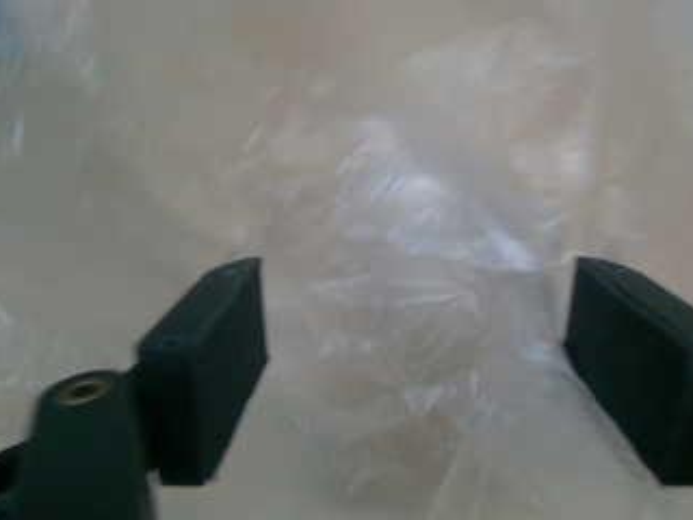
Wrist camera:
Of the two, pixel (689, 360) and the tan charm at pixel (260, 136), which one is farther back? Not found
How much farther from the viewer is pixel (180, 226) than pixel (128, 406) in cm? Number only. 15.7
